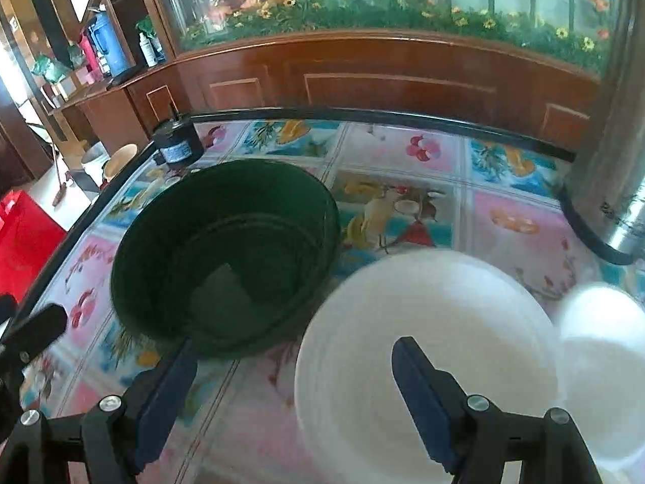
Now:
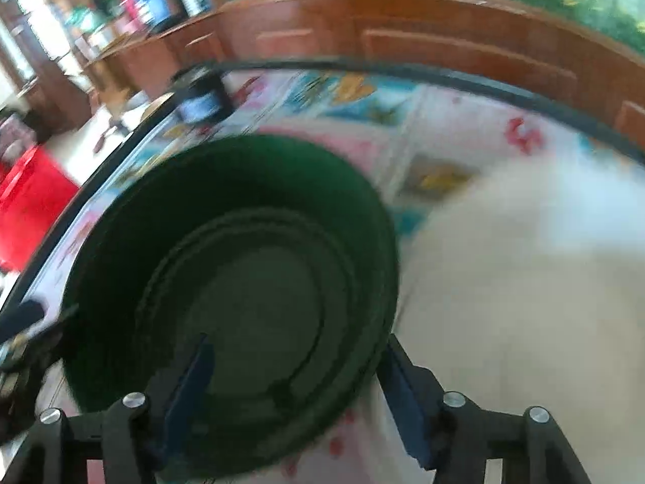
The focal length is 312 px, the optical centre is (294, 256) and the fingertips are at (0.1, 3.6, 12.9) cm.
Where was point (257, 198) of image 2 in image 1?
[237, 208]
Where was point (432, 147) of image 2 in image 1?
[351, 165]
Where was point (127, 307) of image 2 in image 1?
[149, 296]
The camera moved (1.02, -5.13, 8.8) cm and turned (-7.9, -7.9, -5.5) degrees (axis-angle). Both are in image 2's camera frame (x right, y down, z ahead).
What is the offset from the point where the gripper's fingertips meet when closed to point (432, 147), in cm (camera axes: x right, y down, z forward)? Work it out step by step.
Match in image 1: (351, 165)
Lens distortion: too large to triangulate
Depth by eye ≈ 22.1 cm
Right of the camera ≈ 11.1 cm
Down from the camera ≈ -8.7 cm
Offset = (right, down, depth) − fingertips = (11.1, -8.7, 22.1) − (0.1, 3.6, 12.9) = (11.0, -12.3, 9.2) cm
Between the fingers? no
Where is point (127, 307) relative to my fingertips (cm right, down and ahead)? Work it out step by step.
Match in image 1: (149, 296)
Lens distortion: noticeable, but triangulation still works here
Corrected for the turn = (149, 296) rotated by (7.9, 7.9, 5.5) degrees = (198, 241)
Parallax in x = 198 − 127 = 71 px
Pixels from centre = 198 − 294 = -96 px
Depth = (focal length × move right − pixels from centre × move ahead) / parallax = (312 × 1.02 − (-96) × 8.8) / 71 = (318.24 − (-844.8)) / 71 = 1163.04 / 71 = 16.4 cm
Right of the camera ≈ -9.9 cm
Down from the camera ≈ 3.0 cm
Offset = (right, down, depth) − fingertips = (-9.9, 3.0, 16.4) − (0.1, 3.6, 12.9) = (-10.0, -0.6, 3.5) cm
Between the fingers? no
